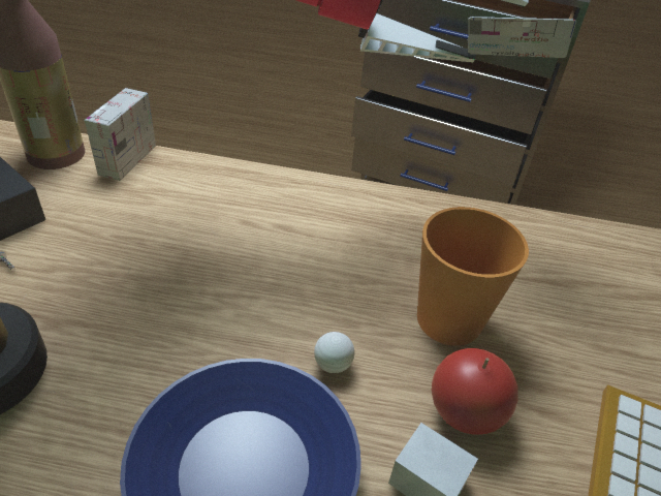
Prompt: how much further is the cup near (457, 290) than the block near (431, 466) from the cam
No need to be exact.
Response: About 6 centimeters further away.

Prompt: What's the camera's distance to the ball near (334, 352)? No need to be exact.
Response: The depth is 46 centimeters.

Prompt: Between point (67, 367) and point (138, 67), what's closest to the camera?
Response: point (67, 367)

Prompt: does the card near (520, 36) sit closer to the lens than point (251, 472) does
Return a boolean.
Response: false

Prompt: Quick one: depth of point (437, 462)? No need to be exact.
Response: 39 centimeters, roughly.

